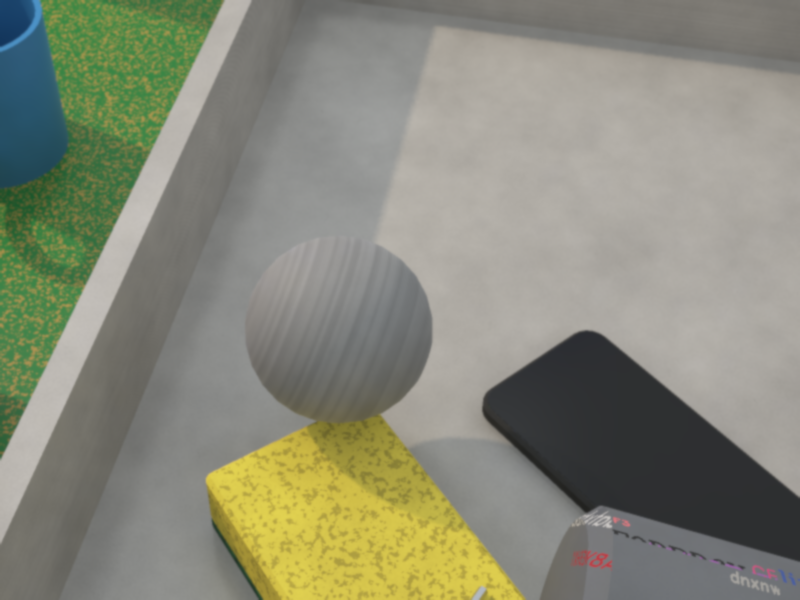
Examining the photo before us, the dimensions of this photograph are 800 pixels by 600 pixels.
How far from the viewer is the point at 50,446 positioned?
44.9 centimetres

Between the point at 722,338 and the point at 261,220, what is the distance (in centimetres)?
22.9

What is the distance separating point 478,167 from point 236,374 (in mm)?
182

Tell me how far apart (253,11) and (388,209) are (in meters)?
0.121

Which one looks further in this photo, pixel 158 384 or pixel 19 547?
pixel 158 384

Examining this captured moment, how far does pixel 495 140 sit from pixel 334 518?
0.893ft

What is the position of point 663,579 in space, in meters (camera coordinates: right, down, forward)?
(0.080, 0.085, 0.386)

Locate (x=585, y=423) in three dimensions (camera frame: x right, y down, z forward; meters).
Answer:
(0.079, 0.053, 0.538)

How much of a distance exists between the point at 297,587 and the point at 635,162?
0.319 metres

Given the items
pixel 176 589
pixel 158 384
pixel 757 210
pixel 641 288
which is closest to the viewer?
pixel 176 589

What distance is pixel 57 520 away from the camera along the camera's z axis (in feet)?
1.534

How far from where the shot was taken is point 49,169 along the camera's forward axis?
651mm

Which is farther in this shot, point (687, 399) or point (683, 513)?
point (687, 399)

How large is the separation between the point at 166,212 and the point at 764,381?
0.275 metres

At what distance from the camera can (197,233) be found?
1.960ft

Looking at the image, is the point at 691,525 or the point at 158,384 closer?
the point at 691,525

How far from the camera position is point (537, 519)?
51.4cm

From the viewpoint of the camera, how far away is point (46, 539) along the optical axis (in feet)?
1.507

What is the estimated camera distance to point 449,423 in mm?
546

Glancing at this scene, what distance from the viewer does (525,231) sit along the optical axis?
0.628m

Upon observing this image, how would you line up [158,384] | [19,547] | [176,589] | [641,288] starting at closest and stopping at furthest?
[19,547]
[176,589]
[158,384]
[641,288]

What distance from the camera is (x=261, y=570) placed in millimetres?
461

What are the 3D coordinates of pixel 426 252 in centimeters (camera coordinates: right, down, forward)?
(1.3, -2.3, 61.5)
